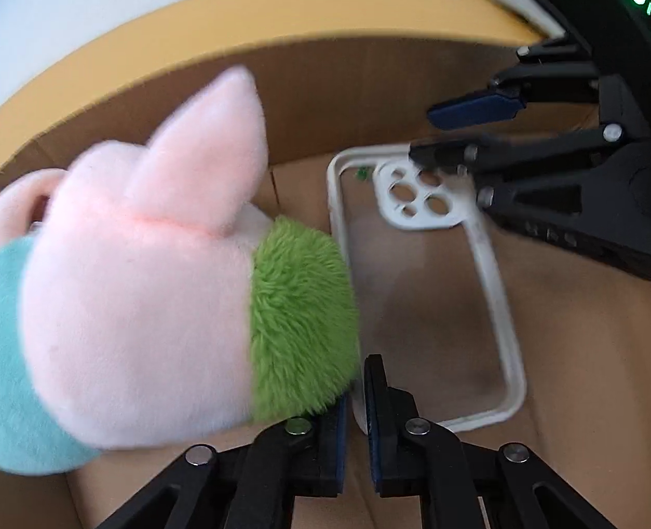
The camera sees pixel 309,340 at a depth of 8 centimetres.
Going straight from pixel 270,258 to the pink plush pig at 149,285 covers 3 centimetres.
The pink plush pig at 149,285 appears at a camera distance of 6 centimetres.
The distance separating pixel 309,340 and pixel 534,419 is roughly 11 centimetres.
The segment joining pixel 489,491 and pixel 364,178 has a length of 15 centimetres.
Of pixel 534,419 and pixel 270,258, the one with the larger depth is pixel 534,419.
